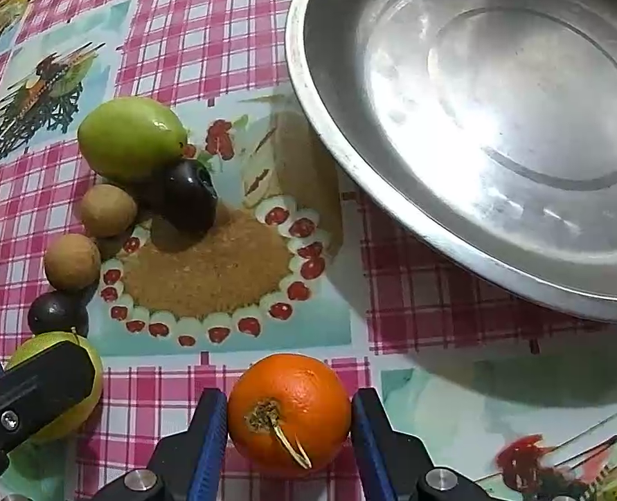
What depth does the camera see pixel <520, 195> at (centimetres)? 15.5 centimetres
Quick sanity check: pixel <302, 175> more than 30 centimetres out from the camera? No
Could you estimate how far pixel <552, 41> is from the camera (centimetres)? 17.9 centimetres
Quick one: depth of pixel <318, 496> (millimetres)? 125 millimetres
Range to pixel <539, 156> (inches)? 6.3 inches
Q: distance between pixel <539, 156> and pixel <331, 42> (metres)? 0.102 metres
